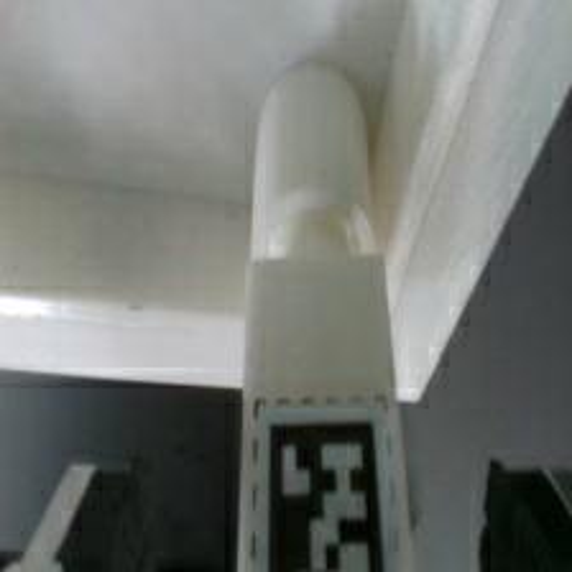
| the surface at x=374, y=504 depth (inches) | 3.0 |
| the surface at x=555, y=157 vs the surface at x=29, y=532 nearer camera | surface at x=555, y=157 |
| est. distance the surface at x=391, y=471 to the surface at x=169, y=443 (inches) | 7.6 |
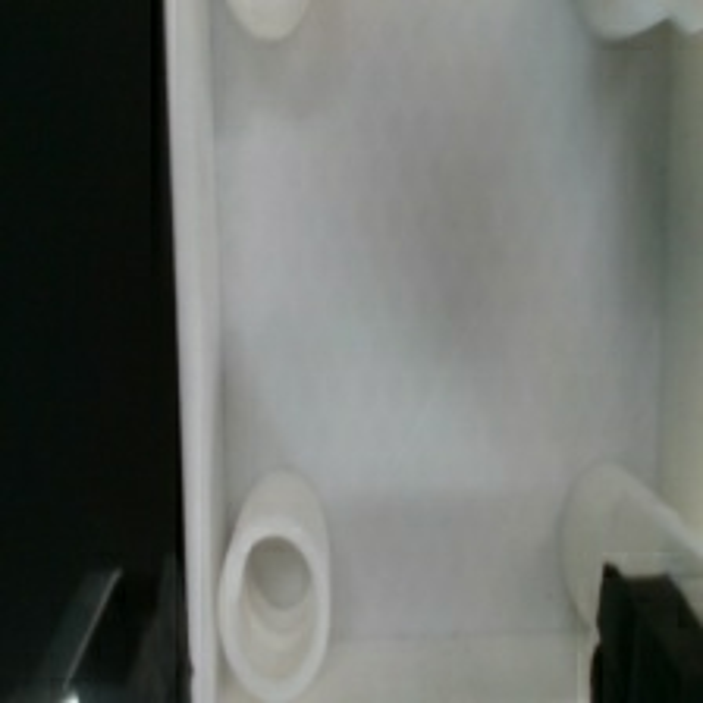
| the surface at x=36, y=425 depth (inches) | 6.7 |
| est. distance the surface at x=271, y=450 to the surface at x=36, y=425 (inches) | 3.1 |
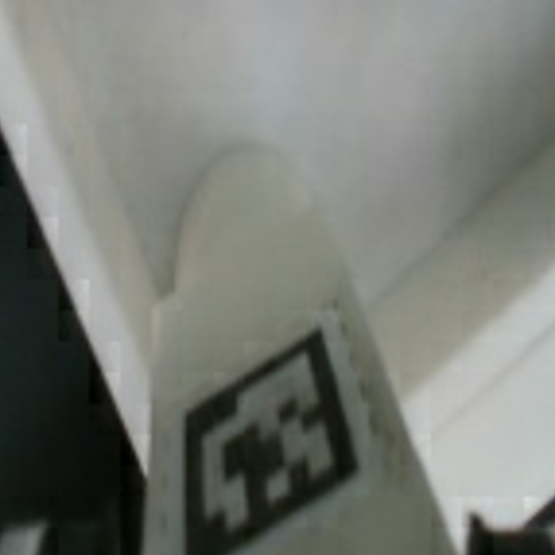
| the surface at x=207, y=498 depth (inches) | 3.0 |
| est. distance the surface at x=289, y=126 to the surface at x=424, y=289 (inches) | 1.5 |
